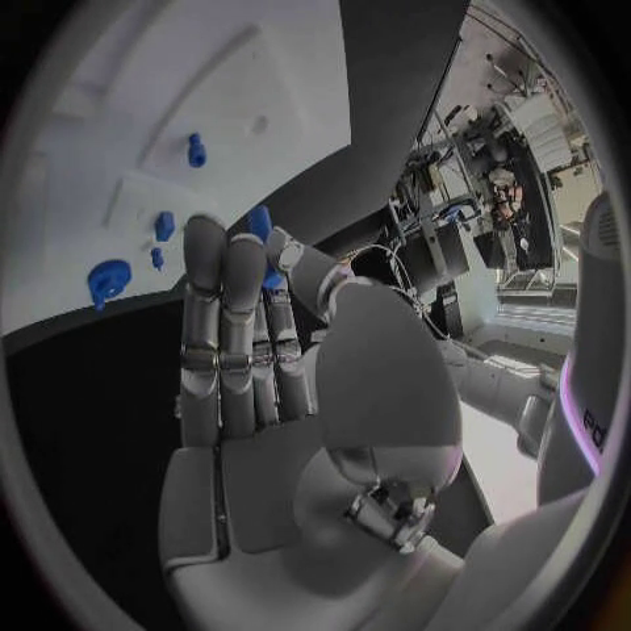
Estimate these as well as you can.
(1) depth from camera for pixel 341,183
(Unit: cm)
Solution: Its depth is about 27.8 centimetres.
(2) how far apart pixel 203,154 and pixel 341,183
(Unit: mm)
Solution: 249 millimetres
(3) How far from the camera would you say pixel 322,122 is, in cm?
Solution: 13.4 centimetres.
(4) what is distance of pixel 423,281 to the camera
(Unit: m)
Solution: Approximately 1.121 metres.
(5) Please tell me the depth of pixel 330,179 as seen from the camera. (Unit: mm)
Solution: Approximately 253 millimetres.
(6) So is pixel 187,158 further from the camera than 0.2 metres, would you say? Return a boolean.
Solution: false
